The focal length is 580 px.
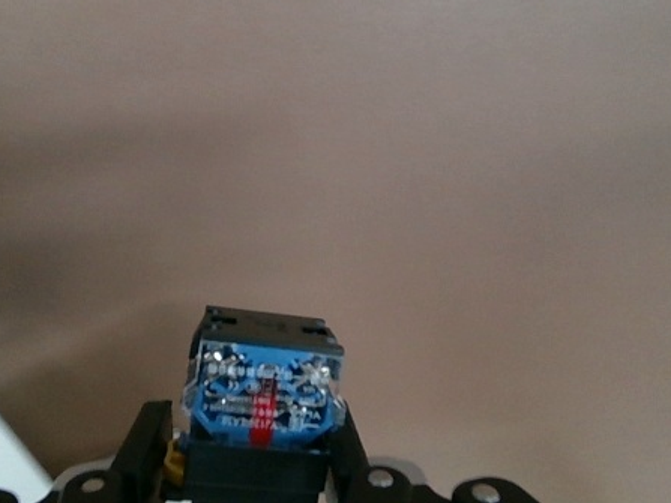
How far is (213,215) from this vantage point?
17.39 inches

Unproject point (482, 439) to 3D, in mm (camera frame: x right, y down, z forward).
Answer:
(128, 165, 534)

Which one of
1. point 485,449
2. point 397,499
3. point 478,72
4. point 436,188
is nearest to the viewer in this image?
point 397,499

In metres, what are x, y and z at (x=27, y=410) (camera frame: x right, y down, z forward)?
(-0.264, 0.137, 0.483)

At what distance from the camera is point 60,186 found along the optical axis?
0.422 m

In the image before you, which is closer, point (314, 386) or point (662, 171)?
point (314, 386)

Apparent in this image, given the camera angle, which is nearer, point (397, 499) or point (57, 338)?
point (397, 499)

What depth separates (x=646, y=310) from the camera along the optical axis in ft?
1.643

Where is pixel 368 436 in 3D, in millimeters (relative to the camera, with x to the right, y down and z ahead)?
(28, 161, 523)

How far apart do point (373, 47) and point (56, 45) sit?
225 mm

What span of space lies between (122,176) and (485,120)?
27.4 cm

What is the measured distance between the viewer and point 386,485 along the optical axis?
0.118 metres

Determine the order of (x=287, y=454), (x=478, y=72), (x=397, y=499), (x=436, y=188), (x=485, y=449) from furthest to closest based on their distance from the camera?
(x=485, y=449) → (x=436, y=188) → (x=478, y=72) → (x=287, y=454) → (x=397, y=499)

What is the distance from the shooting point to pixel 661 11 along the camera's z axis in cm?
41.7

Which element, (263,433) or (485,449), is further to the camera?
(485,449)

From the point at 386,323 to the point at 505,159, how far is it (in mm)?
159

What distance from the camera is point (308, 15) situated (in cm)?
39.7

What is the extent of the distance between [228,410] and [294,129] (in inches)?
12.37

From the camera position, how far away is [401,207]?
452 millimetres

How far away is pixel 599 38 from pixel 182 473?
0.414 meters

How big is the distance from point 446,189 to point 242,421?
341mm

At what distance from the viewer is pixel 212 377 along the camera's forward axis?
0.447ft

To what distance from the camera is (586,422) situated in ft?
1.761
